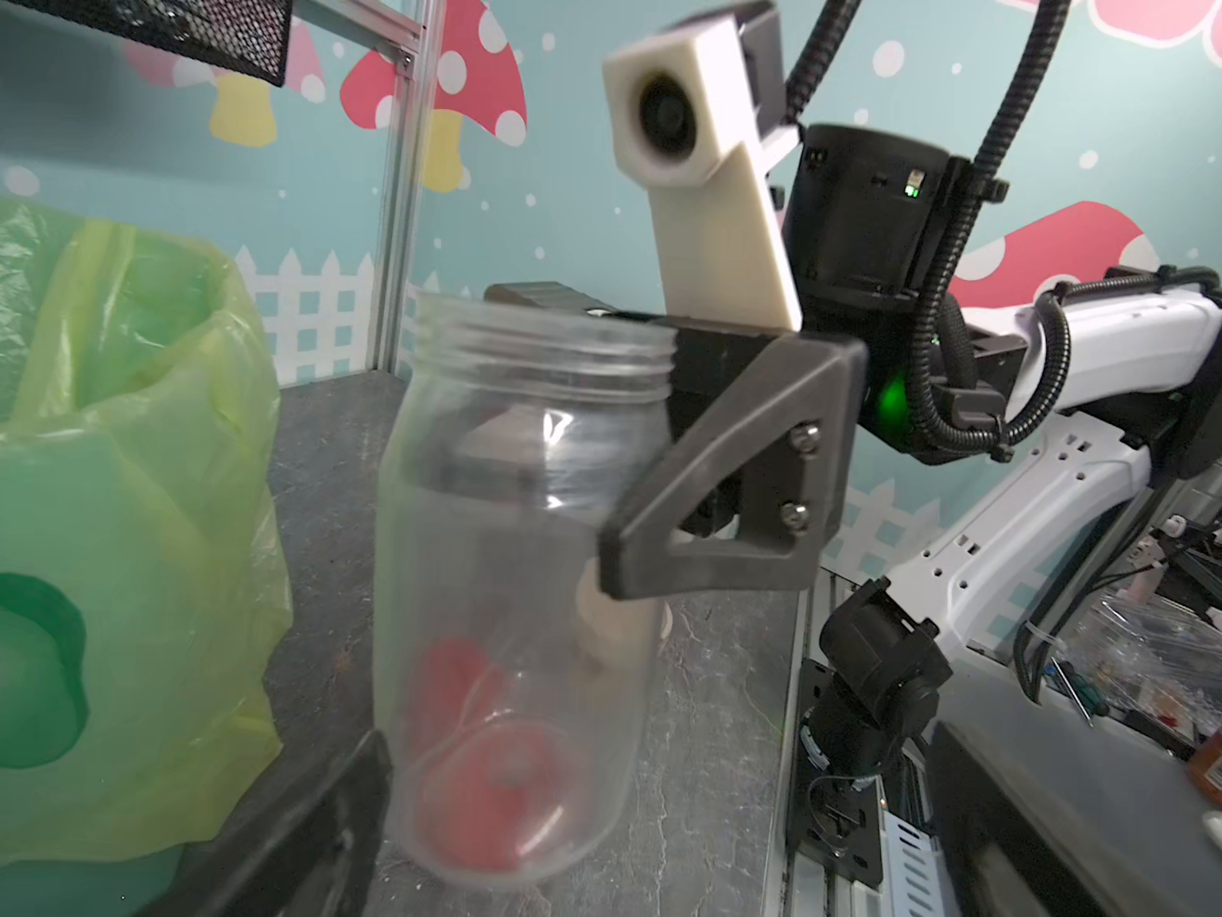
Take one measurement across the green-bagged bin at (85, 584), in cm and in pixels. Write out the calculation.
Actual size ≈ 23.3 cm
Opposite edges: (86, 220), (86, 860)
Size in pixels = 860 - 220 = 640 px
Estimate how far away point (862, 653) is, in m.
0.414
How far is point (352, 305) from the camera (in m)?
0.789
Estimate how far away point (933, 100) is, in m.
0.582
